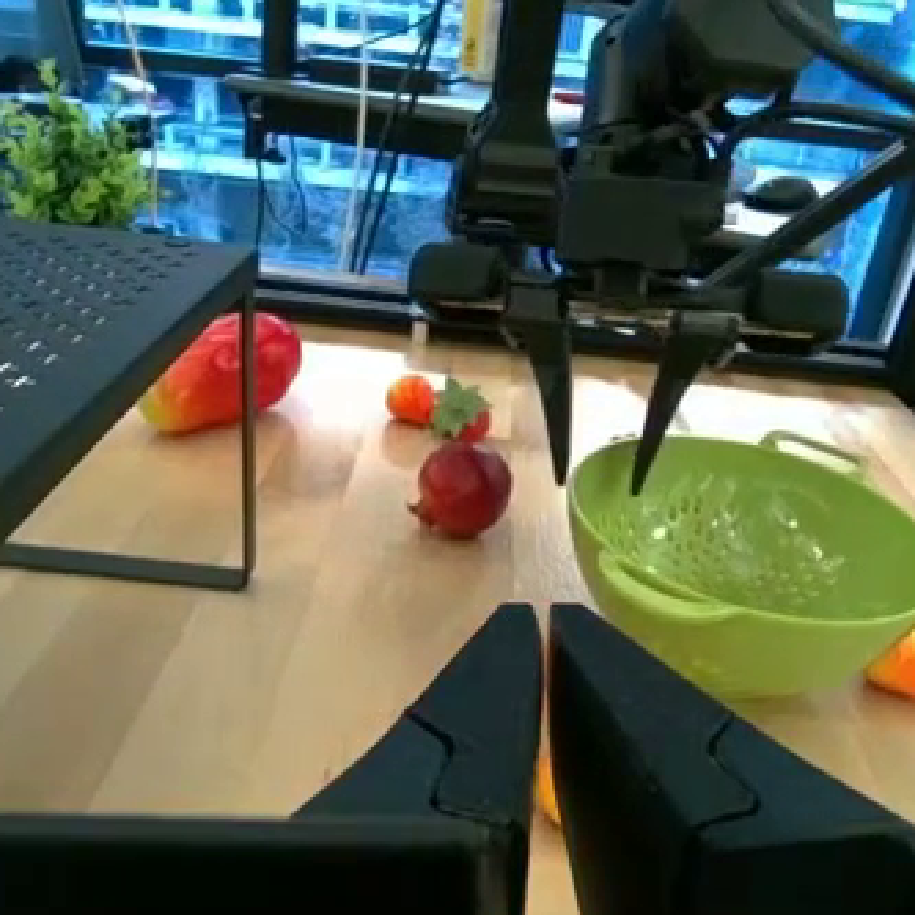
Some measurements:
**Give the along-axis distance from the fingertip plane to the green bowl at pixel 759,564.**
27cm.

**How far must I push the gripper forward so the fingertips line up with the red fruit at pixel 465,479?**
33cm.

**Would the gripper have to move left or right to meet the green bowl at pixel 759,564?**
Right.

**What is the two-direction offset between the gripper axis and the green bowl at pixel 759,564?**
Right by 13cm, then down by 11cm.

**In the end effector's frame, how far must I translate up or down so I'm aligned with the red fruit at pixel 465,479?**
Down by 9cm.

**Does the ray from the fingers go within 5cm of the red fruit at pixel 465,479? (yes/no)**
No.

